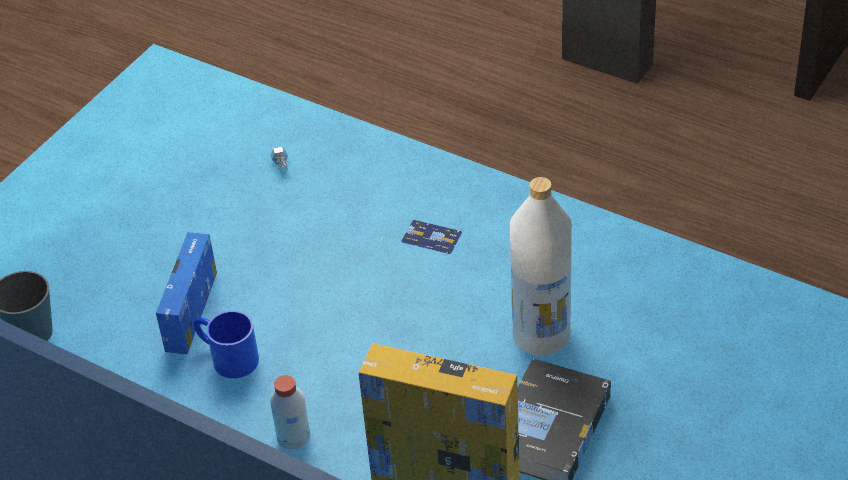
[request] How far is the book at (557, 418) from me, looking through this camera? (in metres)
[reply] 2.44 meters
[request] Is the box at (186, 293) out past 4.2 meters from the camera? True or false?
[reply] False
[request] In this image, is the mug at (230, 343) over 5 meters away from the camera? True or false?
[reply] False
